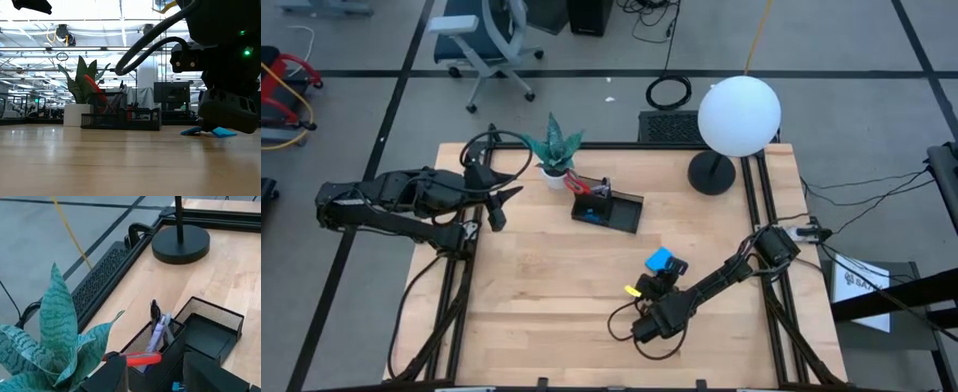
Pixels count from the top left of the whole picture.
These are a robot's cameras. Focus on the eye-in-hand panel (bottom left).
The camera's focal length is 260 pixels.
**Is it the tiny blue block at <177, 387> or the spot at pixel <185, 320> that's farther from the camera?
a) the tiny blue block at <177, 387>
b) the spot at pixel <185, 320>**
b) the spot at pixel <185, 320>

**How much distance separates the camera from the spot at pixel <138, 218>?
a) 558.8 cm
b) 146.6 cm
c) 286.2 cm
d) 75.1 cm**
c) 286.2 cm

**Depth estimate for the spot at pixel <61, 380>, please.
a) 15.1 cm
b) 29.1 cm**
b) 29.1 cm

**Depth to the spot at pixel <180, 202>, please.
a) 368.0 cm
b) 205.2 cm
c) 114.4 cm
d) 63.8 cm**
d) 63.8 cm

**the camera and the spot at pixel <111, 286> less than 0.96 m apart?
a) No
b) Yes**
b) Yes

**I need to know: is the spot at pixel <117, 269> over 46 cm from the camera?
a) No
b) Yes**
b) Yes

